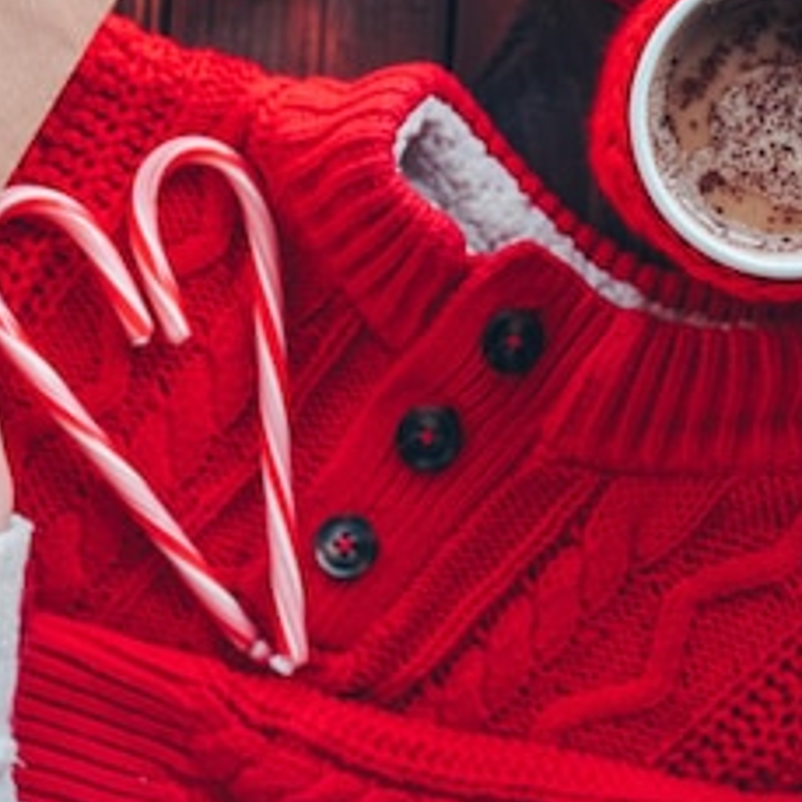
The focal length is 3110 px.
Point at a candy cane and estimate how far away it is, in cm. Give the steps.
Location: (267, 348)
Edge pixels: (183, 138), (302, 656)
Size in pixels = √((302 - 183)² + (656 - 138)²) = 531 px
Actual size ≈ 15.2 cm
Depth = focal length × actual size / size in pixels = 3110 × 15.2 / 531 = 89.0 cm
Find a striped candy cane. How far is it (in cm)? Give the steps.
Location: (176, 327)
Edge pixels: (57, 194), (281, 670)
Size in pixels = √((281 - 57)² + (670 - 194)²) = 526 px
Actual size ≈ 15.1 cm
Depth = focal length × actual size / size in pixels = 3110 × 15.1 / 526 = 89.3 cm
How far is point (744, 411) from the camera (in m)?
0.888
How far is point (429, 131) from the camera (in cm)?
89.9
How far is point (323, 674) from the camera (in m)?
0.897
